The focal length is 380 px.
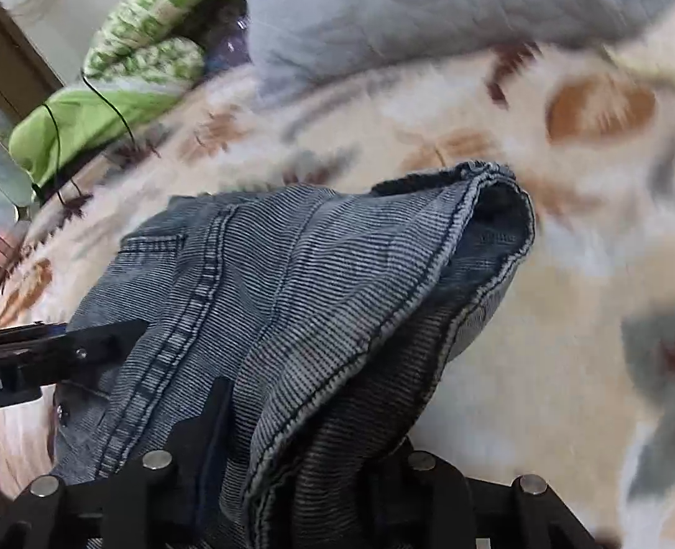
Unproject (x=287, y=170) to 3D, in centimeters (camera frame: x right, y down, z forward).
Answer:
(-4.7, -10.1, 36.1)

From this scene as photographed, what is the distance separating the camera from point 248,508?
72 mm

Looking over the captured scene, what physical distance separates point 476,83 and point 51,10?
4.266 feet

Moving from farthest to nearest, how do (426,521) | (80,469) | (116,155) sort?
(116,155), (80,469), (426,521)

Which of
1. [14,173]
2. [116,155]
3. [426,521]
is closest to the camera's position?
[426,521]

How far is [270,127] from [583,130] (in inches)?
13.79

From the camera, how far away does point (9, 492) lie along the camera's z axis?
0.773 ft

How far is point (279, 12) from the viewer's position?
0.419 metres

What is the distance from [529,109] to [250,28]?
0.394 metres

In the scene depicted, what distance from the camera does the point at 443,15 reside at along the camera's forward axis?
35.0 cm

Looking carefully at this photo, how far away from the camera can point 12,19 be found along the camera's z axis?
66.8cm

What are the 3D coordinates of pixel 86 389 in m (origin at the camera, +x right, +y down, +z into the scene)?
(-0.117, 0.054, 0.145)

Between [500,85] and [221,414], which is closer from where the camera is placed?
[221,414]

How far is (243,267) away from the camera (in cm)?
13.2

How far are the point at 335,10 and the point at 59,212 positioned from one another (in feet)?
1.784

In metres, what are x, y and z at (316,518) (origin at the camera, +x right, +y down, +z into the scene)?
(-0.003, 0.054, 0.072)

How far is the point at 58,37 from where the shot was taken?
835 millimetres

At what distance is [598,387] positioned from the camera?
0.146 metres

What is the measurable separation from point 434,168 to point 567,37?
289 mm

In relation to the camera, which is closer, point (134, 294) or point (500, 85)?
point (134, 294)

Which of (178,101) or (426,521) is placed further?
(178,101)

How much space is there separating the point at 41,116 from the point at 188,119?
0.981 ft

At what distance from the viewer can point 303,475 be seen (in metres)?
0.072
